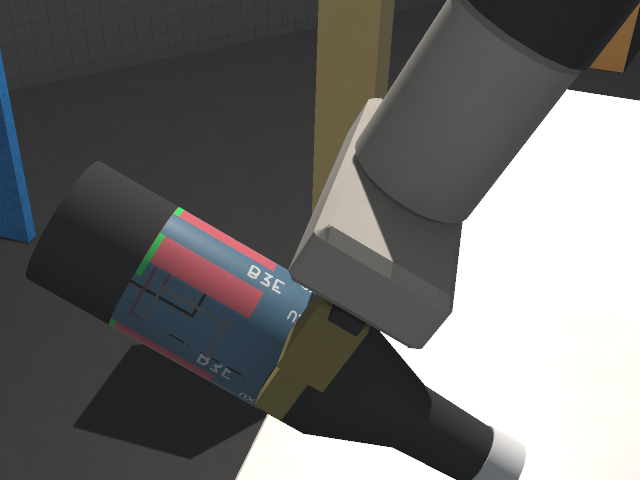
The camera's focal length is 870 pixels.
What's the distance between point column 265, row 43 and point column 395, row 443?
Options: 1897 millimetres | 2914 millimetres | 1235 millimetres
2914 millimetres
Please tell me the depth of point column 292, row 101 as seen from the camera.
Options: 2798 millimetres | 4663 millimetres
2798 millimetres
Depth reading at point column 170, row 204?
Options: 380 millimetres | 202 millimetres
380 millimetres
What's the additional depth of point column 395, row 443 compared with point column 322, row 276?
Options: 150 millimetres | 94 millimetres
94 millimetres
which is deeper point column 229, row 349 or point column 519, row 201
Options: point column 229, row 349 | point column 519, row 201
point column 519, row 201
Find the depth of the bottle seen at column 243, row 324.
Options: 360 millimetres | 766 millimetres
360 millimetres
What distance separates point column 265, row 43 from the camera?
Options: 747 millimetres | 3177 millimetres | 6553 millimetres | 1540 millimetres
3177 millimetres
